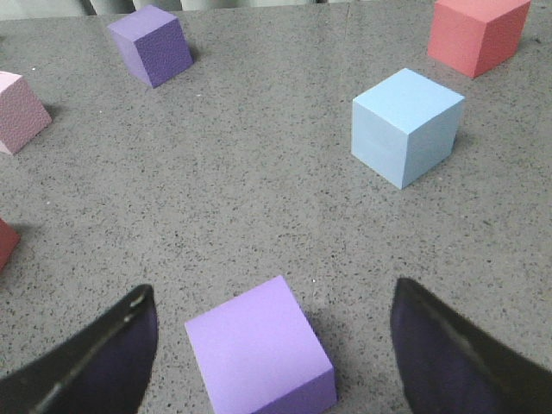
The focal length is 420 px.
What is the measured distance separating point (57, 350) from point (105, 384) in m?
0.01

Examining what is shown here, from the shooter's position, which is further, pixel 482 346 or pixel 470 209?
pixel 470 209

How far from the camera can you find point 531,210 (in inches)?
12.70

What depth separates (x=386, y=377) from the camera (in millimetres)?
261

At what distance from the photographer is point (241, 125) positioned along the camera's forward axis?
17.11 inches

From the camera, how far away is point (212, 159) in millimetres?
407

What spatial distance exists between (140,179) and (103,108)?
0.14 m

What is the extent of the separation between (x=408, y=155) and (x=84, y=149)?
321 millimetres

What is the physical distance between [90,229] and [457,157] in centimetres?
32.4

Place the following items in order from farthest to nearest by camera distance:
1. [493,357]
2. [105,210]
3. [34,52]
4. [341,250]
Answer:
[34,52]
[105,210]
[341,250]
[493,357]

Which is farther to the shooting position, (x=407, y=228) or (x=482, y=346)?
(x=407, y=228)

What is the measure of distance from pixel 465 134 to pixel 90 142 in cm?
37.0

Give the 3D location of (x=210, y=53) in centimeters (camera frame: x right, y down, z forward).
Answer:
(-7.8, -18.0, 53.4)

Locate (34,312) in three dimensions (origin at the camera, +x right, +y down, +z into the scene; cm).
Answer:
(-18.1, 8.8, 32.5)

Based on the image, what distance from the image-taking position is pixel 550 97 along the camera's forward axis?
0.40m

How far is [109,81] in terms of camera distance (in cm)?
52.2

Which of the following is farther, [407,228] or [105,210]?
[105,210]

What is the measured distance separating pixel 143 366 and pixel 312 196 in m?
0.27

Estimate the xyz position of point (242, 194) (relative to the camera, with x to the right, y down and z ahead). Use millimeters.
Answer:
(-27, -2, 374)

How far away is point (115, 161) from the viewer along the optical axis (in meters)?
0.42

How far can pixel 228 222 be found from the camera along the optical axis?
1.167 feet

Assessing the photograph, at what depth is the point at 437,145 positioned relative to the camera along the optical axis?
0.34 m

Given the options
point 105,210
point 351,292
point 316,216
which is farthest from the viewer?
point 105,210
